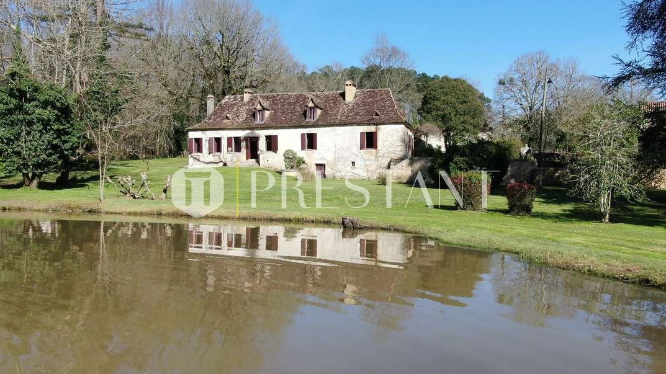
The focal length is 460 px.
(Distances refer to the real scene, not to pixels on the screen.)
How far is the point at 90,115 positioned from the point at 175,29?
1886 centimetres

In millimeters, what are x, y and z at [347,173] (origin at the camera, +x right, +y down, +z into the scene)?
(1012, -918, 32662)

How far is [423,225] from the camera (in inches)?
543

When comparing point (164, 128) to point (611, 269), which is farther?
point (164, 128)

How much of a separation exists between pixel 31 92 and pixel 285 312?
21810 mm

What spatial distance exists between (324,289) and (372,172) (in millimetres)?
25100

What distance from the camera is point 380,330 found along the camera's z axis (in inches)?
221

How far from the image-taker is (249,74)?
4083 cm

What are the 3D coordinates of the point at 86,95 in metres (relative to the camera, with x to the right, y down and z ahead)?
(-13.17, -4.91, 24.79)

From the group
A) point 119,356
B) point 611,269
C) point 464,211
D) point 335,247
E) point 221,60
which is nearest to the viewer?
point 119,356

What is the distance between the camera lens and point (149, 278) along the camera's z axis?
7541mm

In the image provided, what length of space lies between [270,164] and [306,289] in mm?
26749

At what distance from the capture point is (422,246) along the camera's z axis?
36.9ft

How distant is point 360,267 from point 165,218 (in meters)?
9.63

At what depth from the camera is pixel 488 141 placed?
84.7ft

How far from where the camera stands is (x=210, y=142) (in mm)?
34935

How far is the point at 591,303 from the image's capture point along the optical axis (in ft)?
22.7

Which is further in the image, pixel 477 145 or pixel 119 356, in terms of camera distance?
pixel 477 145

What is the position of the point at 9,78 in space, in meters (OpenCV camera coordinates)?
(-15.07, -5.05, 21.59)

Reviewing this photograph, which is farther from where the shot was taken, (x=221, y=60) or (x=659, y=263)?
(x=221, y=60)

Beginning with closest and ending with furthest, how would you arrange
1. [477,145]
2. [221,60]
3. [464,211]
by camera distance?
[464,211] → [477,145] → [221,60]

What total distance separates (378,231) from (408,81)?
142 ft

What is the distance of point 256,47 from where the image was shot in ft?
133
